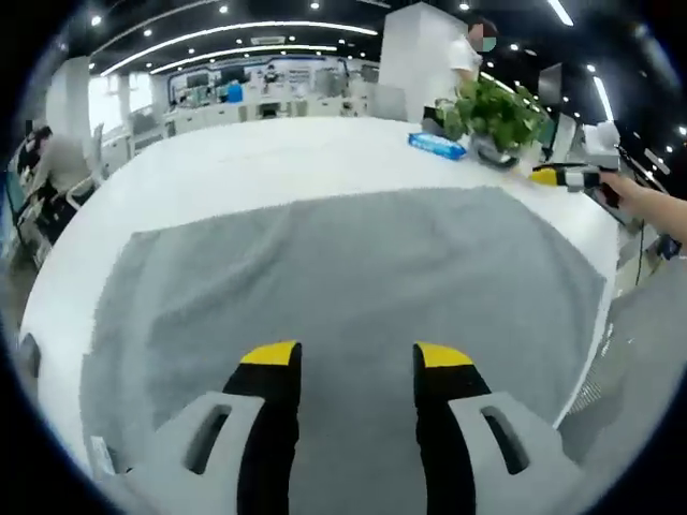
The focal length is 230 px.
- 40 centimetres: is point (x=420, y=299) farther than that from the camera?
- nope
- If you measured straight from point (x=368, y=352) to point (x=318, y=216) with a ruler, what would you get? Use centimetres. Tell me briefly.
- distance from point (x=368, y=352) to point (x=318, y=216) is roughly 17.0 centimetres
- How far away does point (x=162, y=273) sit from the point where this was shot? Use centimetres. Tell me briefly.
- From the viewpoint of this photo, point (x=162, y=273) is 16.9 centimetres away.
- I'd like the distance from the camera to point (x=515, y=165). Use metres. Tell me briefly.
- In this image, the depth of point (x=515, y=165) is roughly 0.572 metres.
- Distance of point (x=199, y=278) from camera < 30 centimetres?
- yep
